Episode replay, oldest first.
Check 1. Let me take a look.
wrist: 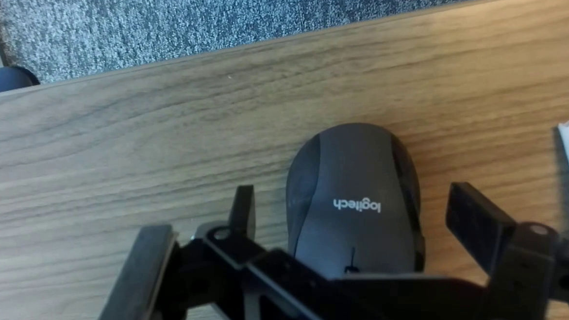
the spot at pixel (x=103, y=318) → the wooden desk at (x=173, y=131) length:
12.7 cm.
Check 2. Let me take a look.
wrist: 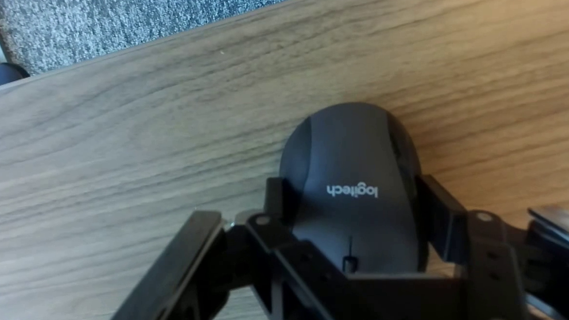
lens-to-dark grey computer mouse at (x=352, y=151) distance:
14.2 cm.
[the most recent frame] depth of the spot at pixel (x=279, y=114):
17.6 cm.
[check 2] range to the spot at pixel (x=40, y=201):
21.0 cm.
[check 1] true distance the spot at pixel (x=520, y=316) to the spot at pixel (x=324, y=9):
87.3 cm.
